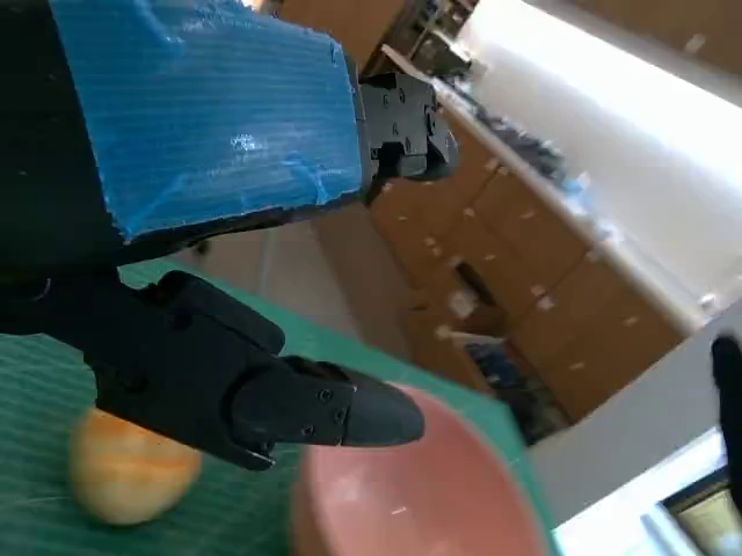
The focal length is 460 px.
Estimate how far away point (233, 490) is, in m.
0.331
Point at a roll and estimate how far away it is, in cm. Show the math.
Location: (131, 467)
Opposite edges: (69, 452), (180, 498)
Size in the image = sqrt((180 - 69)**2 + (498 - 452)**2) = 120 px
True size ~ 7.0 cm
Depth = focal length * true size / size in the image = 460 * 7.0 / 120 = 26.8 cm
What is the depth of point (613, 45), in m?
2.041
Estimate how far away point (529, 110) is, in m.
2.505
